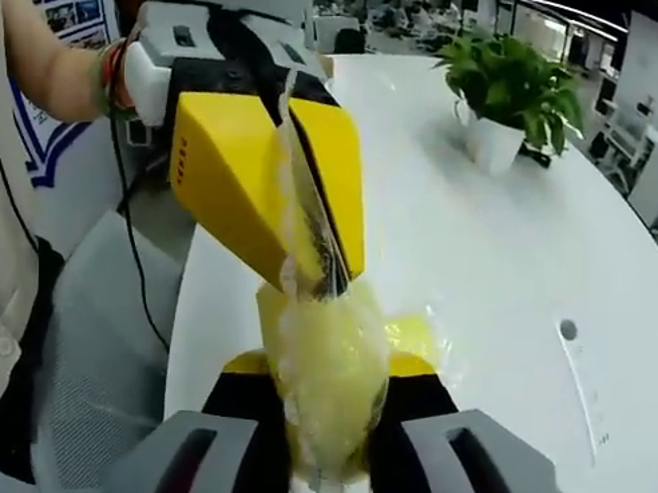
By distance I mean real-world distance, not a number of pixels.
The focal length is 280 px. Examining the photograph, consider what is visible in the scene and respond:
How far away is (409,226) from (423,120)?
0.459 meters

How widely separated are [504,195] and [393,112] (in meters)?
0.441

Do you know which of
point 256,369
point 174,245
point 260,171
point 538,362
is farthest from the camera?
point 174,245

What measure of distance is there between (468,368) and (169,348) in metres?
0.428

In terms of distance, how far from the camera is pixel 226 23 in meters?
0.086

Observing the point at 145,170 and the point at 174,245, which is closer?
the point at 174,245

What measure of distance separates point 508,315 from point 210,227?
1.407 ft

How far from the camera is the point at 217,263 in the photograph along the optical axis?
437mm

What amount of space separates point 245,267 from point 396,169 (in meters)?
0.378

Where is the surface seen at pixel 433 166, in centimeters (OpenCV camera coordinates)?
(23.9, -17.9, 59.3)

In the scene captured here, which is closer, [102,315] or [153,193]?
[102,315]

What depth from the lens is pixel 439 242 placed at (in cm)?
45.1

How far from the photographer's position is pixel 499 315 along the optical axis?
0.354 meters

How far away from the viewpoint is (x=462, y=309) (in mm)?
368

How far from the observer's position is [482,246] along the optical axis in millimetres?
439

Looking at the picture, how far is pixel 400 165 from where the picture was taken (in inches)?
23.52

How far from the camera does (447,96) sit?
2.973ft

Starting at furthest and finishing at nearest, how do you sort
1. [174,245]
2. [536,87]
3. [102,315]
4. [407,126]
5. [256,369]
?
[174,245] → [407,126] → [536,87] → [102,315] → [256,369]

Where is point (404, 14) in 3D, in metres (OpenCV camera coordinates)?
(1.470, -4.424, 3.909)

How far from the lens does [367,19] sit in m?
4.145

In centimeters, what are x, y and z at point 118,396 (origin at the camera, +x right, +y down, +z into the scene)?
(-28.1, 21.0, 26.1)

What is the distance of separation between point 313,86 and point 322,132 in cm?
2.5

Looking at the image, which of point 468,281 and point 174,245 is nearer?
point 468,281
